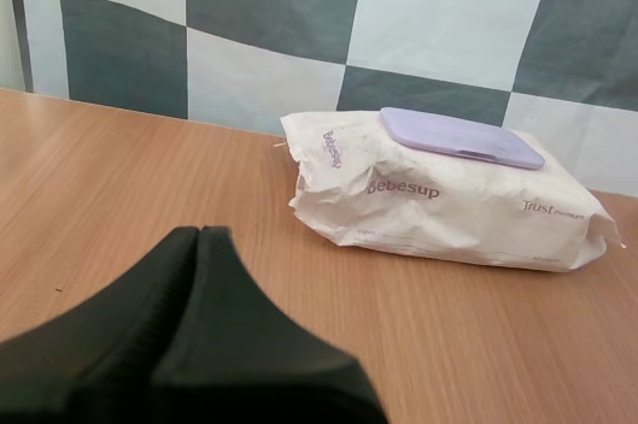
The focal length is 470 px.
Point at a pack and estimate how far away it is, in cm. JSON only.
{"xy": [444, 196], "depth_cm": 30.2}
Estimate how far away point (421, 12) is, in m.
0.409
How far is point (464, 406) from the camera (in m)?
0.243
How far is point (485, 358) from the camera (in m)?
0.271
